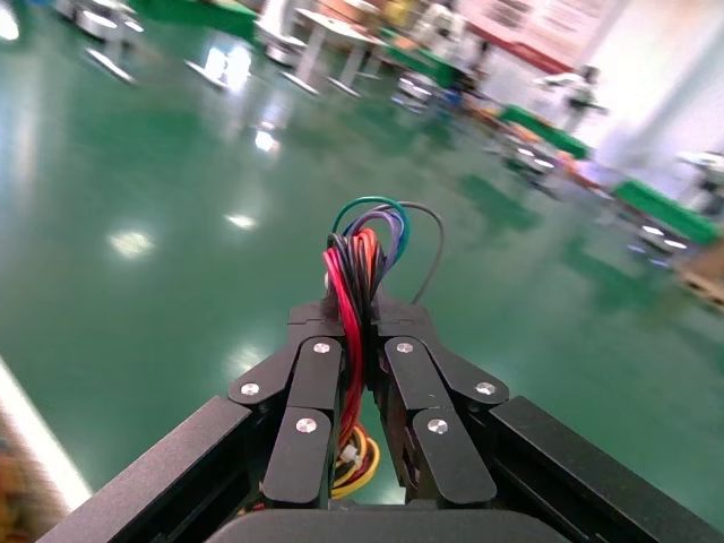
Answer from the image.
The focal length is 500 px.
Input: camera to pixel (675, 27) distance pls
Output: The camera is 15.0 feet from pixel (675, 27).
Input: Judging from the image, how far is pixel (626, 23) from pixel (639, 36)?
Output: 0.6 feet or so.
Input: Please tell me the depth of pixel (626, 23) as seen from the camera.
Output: I'd say 15.7 feet.
